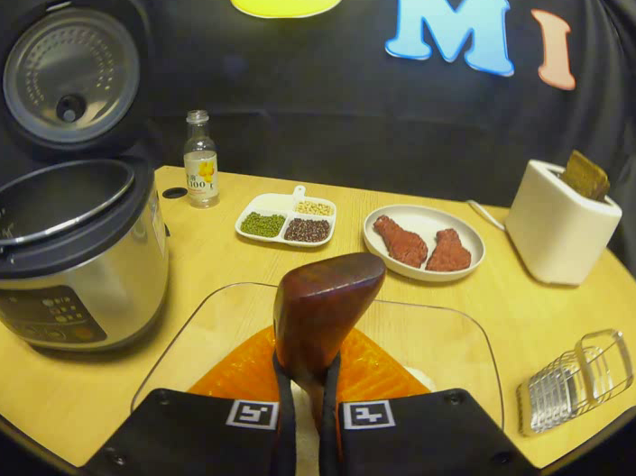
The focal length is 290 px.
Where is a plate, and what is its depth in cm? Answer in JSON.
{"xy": [420, 219], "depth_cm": 50.9}
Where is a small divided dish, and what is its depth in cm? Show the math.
Location: (272, 203)
Edges: (244, 207), (335, 221)
Apparent span = √((335 − 244)² + (221 − 207)²) = 92 px
Actual span ≈ 16.6 cm
Distance from the camera = focal length × actual span / apparent span = 290 × 16.6 / 92 = 52.3 cm
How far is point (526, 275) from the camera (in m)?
0.357
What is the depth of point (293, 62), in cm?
62.7
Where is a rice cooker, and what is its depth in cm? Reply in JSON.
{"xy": [92, 284], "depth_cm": 15.6}
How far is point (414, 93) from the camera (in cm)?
64.7
